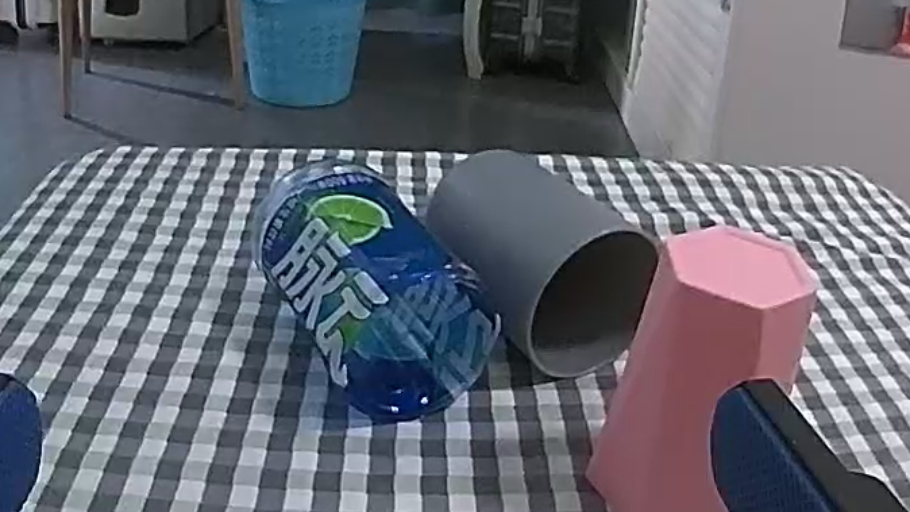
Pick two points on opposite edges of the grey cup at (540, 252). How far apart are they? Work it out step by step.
True span ≈ 6.5 cm
Endpoints: (500, 321), (578, 189)
Span in the image = sqrt((578 - 500)^2 + (321 - 189)^2) = 153 px
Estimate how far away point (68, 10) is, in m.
1.958
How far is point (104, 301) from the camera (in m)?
0.374
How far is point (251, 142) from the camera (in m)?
1.944
